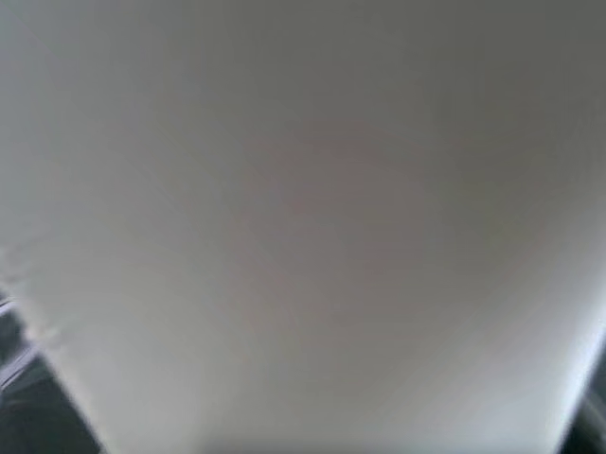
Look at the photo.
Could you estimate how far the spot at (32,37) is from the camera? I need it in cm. 12.3 cm
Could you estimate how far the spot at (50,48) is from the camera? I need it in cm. 12.5 cm
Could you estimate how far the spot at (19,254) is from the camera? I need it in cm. 15.8 cm
